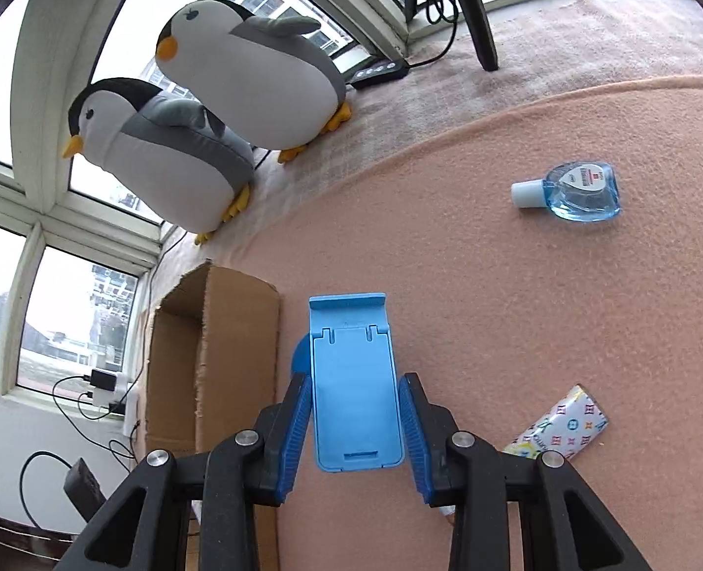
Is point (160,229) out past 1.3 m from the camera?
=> no
